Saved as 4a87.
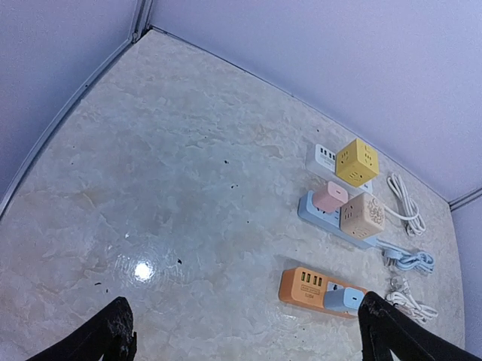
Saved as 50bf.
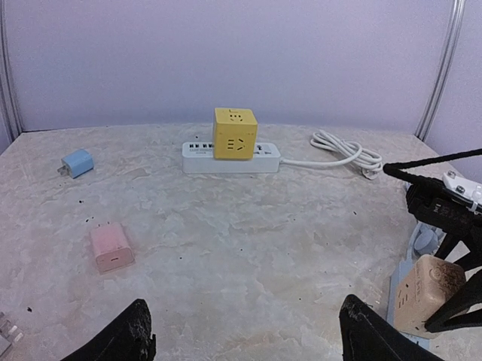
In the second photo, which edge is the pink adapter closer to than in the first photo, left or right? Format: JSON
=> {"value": "left"}
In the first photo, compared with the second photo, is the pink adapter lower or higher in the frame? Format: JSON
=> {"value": "higher"}
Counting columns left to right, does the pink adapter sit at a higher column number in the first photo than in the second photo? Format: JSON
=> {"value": "yes"}
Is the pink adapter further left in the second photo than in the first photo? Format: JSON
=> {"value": "yes"}
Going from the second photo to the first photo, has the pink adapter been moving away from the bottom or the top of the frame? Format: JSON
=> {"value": "the bottom"}
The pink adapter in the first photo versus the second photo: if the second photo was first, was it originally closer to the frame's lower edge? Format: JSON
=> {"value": "yes"}
